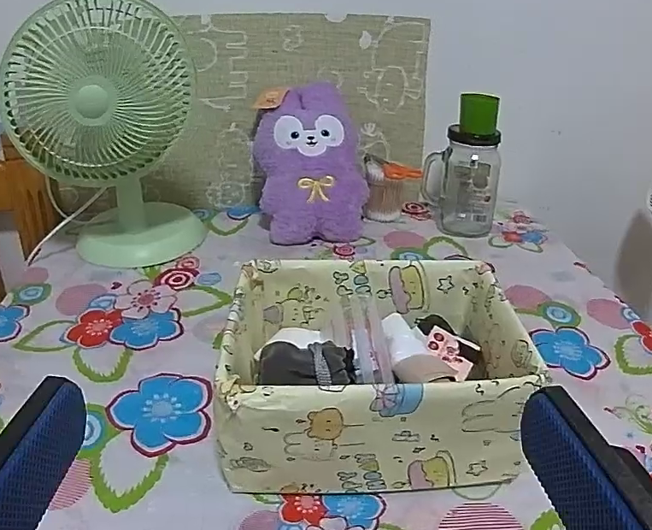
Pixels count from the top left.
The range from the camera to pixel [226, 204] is 77.3 centimeters.
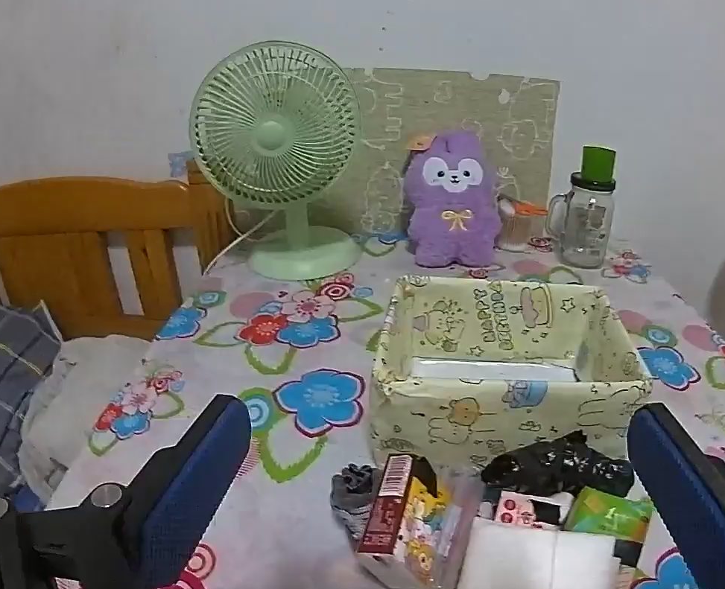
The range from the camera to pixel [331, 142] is 52.5 centimeters.
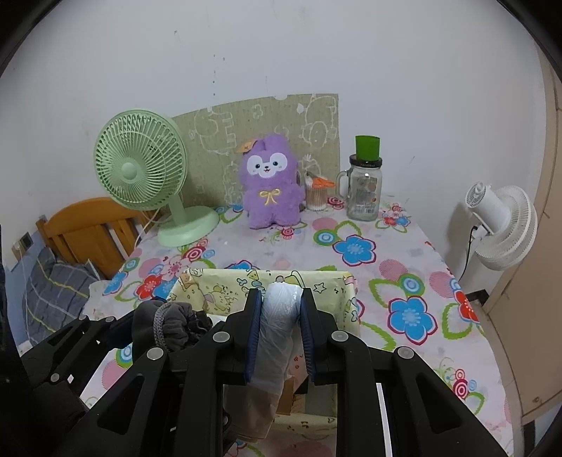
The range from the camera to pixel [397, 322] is 25.1 centimeters.
